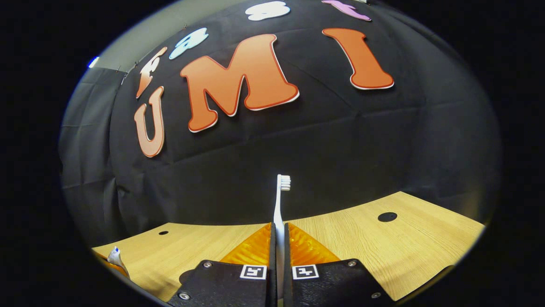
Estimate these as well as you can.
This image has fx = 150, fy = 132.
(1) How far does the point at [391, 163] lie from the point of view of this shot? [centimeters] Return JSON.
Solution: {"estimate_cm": 34.6}
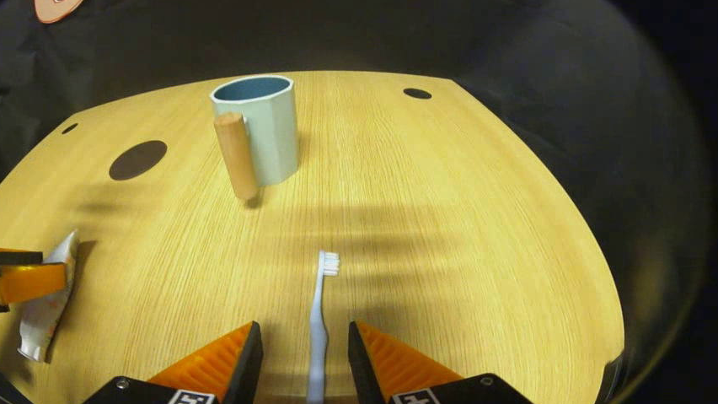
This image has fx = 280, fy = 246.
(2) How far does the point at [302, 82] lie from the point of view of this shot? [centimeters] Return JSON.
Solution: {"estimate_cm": 46.5}
